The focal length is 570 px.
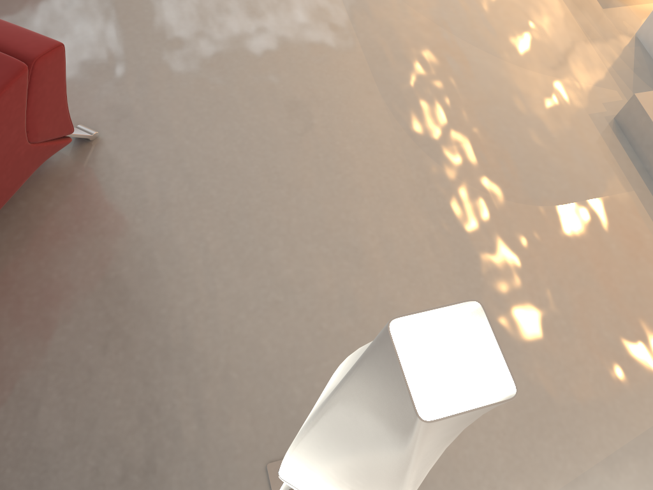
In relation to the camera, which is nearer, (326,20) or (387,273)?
(387,273)

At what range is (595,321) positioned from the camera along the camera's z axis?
2.61 metres

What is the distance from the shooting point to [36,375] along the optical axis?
2.23m

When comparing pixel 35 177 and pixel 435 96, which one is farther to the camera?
pixel 435 96

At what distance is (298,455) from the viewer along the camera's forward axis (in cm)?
94

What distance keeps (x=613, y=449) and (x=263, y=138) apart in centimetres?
213

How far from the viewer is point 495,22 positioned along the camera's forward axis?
3494mm

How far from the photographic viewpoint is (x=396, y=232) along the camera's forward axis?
8.91 ft

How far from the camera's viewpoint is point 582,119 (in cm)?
319

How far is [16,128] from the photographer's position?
2.15 meters

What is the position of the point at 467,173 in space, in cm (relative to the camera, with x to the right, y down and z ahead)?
(73, -37, 293)

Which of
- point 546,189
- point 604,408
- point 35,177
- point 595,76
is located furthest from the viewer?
point 595,76

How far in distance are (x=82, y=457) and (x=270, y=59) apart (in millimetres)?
2181

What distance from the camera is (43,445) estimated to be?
6.96 feet

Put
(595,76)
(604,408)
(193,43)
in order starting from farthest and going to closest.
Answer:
(595,76)
(193,43)
(604,408)

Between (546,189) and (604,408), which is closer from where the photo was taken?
(604,408)

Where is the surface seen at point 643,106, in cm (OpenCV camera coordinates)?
(168, -74, 301)

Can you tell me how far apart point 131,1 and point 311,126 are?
4.36ft

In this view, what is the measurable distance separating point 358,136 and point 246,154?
1.94ft

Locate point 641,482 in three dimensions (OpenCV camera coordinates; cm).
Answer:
(128, 96, 230)

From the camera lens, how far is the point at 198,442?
7.16ft

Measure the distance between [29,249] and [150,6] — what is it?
1613mm

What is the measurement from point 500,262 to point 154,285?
1602 mm
